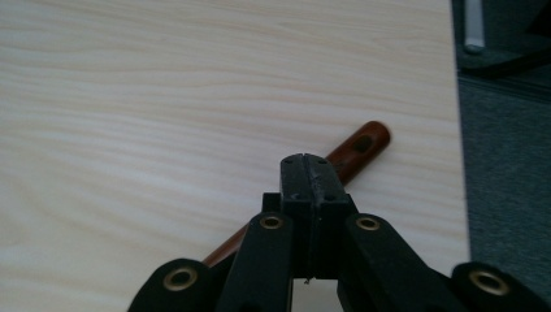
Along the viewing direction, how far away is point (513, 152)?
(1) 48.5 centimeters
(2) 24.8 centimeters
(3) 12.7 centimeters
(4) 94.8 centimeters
(4) 94.8 centimeters
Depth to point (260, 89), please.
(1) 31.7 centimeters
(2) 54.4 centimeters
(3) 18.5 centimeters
(3) 18.5 centimeters
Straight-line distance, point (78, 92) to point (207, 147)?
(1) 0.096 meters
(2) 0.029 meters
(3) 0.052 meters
(1) 0.096 meters
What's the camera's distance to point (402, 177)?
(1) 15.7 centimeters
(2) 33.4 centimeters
(1) 15.7 centimeters
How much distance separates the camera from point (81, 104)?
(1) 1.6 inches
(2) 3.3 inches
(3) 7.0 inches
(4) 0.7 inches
(3) 7.0 inches
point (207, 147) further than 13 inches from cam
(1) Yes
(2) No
(2) No
